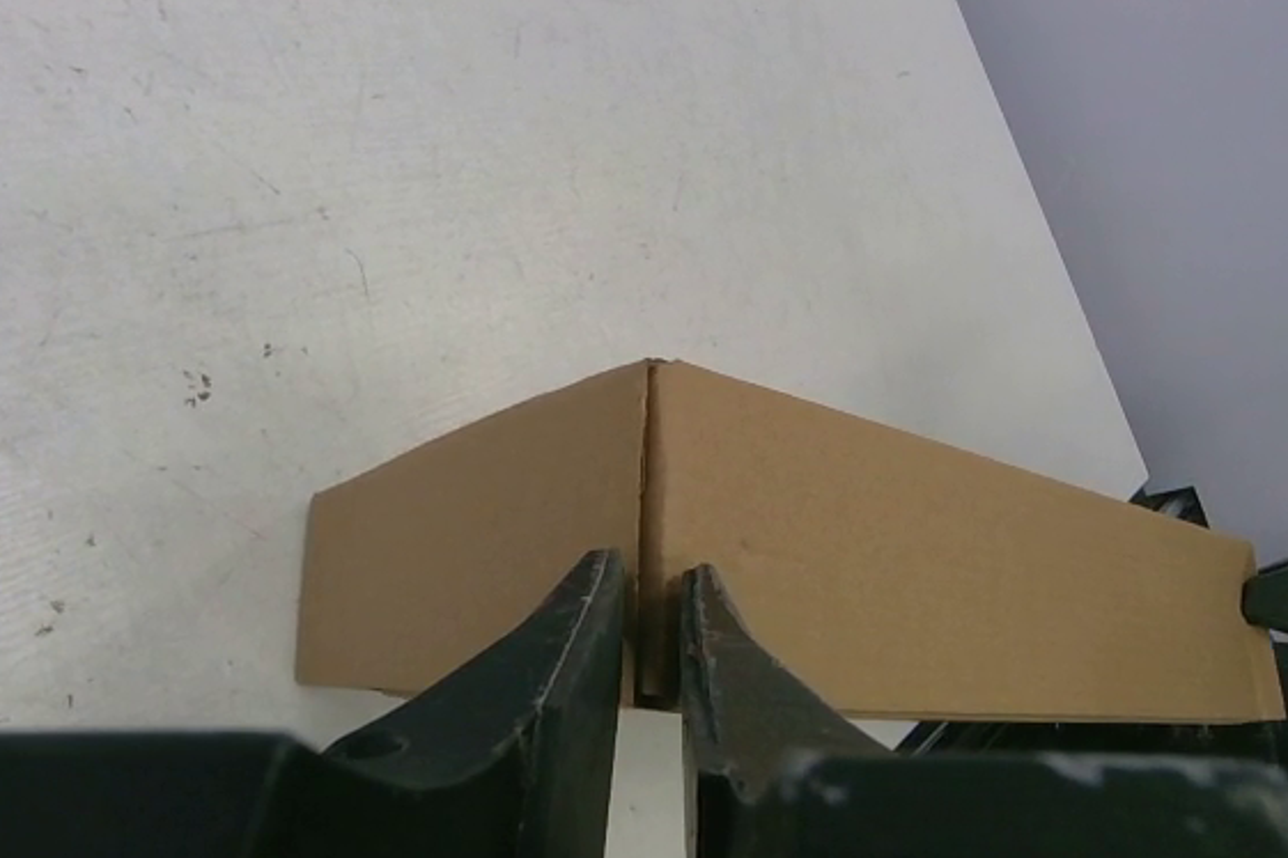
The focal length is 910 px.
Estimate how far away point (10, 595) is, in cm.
24.1
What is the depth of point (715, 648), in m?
0.101
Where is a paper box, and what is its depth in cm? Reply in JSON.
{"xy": [924, 579], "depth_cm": 19.4}
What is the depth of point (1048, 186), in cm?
75.7
